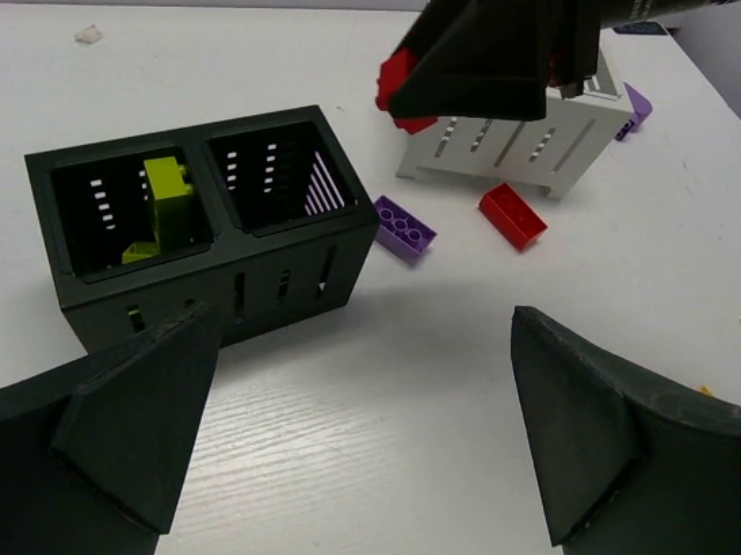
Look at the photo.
**which is narrower irl: the black container at (217, 267) or the red lego at (512, 214)?**
The red lego

**which direction does the black container at (217, 267) need to be dragged to reach the white container at (500, 150), right or left?**
Right

**The black container at (217, 267) doesn't move. Which way, right or left, does the red lego at (512, 214) need to travel in the image to reach it?**
Left

**Relative to the black container at (217, 267), which way is the purple lego at (404, 226) in the photo: right or left?**
Right

**If someone dragged the purple lego at (404, 226) to the black container at (217, 267), would that drag bring the object closer to the camera or farther from it?**
Closer

**To be placed on the white container at (500, 150), does the black container at (217, 267) have to go down or up in the frame?**
Up

